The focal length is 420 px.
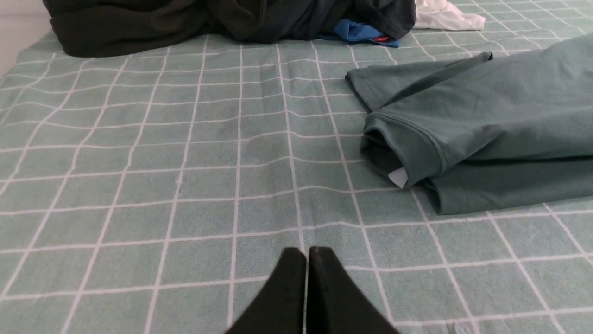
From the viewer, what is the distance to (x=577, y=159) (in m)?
0.33

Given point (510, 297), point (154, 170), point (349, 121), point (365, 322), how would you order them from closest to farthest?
1. point (365, 322)
2. point (510, 297)
3. point (154, 170)
4. point (349, 121)

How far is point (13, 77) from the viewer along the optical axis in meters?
0.49

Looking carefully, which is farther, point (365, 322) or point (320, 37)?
point (320, 37)

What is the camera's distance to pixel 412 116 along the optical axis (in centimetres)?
34.8

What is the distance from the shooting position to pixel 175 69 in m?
0.50

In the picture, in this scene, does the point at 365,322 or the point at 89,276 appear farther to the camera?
the point at 89,276

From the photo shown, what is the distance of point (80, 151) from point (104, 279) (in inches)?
6.12

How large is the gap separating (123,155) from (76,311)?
0.16 meters

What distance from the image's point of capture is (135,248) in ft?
0.94

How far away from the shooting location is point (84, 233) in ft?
0.98

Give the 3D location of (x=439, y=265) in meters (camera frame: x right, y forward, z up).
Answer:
(0.092, 0.275, -0.061)

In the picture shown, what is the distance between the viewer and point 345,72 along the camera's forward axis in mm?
494

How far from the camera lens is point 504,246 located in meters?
0.29

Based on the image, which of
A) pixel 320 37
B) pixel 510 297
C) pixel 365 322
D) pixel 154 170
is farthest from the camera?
pixel 320 37

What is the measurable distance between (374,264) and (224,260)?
0.324 feet

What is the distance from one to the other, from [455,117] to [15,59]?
0.56m

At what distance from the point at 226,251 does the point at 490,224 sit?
0.619ft

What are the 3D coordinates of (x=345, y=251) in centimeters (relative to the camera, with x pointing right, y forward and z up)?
(3.2, 28.2, -5.4)

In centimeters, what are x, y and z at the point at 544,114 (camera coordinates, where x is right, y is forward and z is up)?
(18.0, 30.9, 4.2)

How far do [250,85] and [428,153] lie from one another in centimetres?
24.5

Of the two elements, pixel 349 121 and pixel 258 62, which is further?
pixel 258 62

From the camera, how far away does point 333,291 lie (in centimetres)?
8.9
